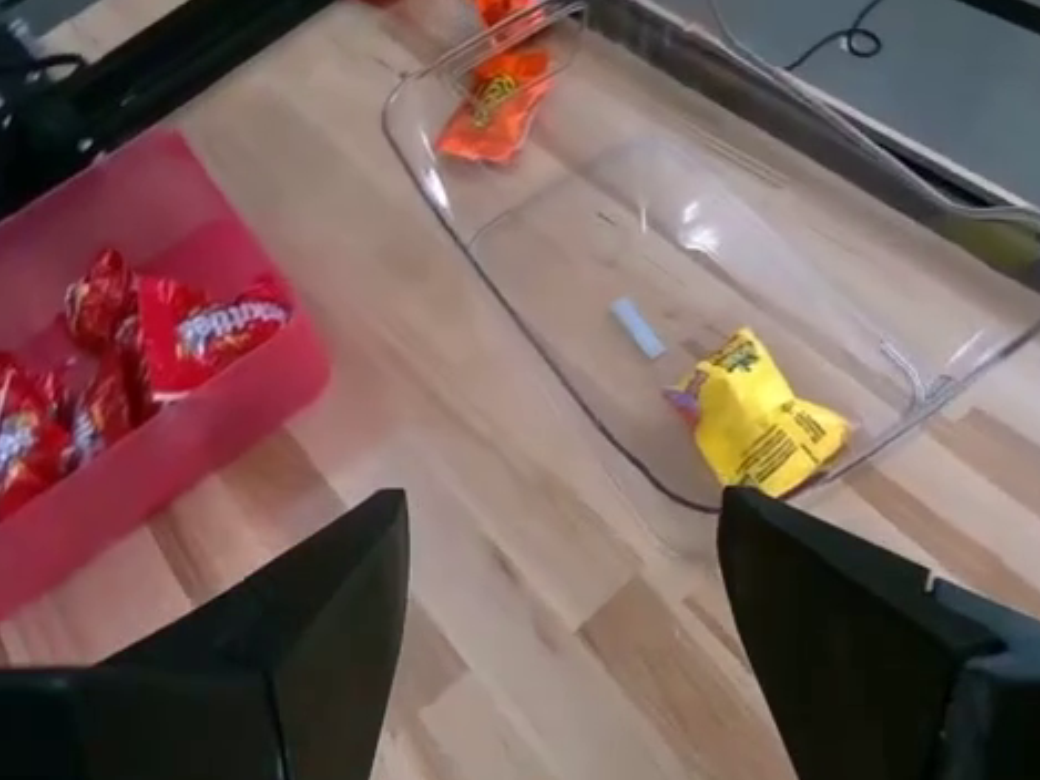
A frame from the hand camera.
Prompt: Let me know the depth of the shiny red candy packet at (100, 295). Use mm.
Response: 411

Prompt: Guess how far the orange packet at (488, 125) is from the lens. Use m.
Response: 0.440

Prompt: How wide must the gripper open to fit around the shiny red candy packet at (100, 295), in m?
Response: 0.032

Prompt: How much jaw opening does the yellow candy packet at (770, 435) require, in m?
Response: 0.047

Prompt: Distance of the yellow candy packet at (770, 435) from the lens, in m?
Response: 0.308

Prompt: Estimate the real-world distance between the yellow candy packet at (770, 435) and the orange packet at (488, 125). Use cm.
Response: 25.8

